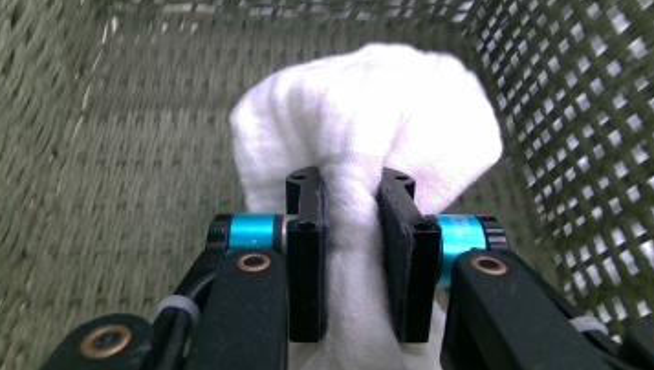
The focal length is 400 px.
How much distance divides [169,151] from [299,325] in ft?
0.501

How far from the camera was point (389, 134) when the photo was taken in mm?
121

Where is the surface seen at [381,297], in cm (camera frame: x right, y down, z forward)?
(1.2, 2.5, 8.9)

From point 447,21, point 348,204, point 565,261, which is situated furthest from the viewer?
point 447,21

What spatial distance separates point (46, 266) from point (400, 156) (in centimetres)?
16.2

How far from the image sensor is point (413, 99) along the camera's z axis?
0.427ft

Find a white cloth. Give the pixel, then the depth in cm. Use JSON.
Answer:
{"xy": [369, 127], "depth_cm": 11.7}

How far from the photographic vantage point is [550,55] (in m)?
0.204

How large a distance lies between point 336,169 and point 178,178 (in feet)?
0.392

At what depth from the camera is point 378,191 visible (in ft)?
0.339

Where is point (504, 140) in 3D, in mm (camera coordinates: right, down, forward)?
(104, -26, 237)

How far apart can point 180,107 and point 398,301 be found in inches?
7.15

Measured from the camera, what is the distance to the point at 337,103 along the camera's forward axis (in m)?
0.123

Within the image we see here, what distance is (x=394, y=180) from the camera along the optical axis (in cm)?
10.5

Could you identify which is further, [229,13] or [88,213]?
[229,13]

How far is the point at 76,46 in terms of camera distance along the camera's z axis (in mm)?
211

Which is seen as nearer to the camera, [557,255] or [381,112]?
[381,112]

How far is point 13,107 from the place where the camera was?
15.5 centimetres
